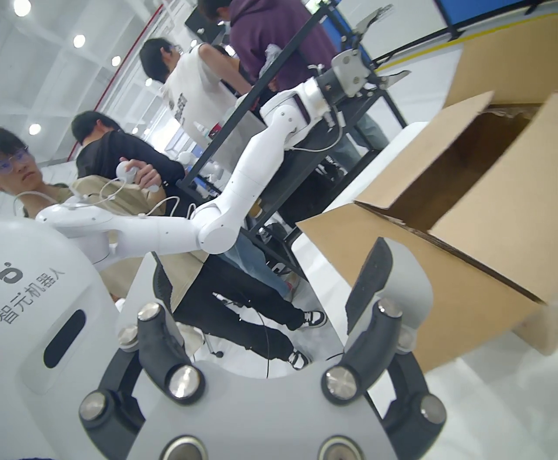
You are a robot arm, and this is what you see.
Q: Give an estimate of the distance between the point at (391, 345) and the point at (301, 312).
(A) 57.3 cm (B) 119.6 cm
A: B
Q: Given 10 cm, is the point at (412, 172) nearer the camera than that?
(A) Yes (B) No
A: B
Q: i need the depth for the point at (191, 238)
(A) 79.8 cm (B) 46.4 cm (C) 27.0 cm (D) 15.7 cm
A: B
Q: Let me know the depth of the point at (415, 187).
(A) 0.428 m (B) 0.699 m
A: A
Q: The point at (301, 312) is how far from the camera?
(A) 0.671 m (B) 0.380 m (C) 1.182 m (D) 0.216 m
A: C
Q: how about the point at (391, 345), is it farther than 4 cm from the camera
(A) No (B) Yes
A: B
